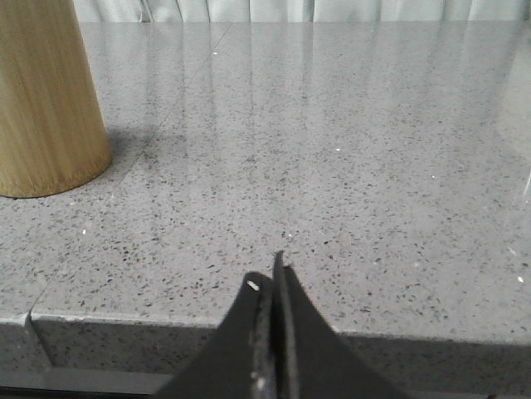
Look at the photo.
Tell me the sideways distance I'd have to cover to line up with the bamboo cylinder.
13.1 cm left

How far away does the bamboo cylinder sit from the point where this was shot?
25.0 cm

